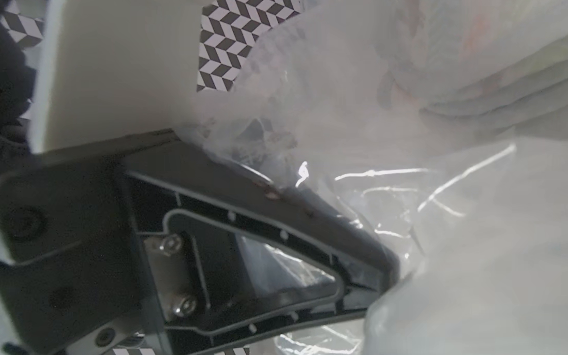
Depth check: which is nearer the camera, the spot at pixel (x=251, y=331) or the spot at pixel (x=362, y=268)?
The spot at pixel (x=362, y=268).
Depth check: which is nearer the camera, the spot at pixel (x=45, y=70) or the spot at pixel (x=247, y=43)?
The spot at pixel (x=45, y=70).
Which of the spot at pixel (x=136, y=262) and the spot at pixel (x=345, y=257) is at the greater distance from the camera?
The spot at pixel (x=136, y=262).
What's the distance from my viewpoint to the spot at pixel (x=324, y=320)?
107 millimeters.
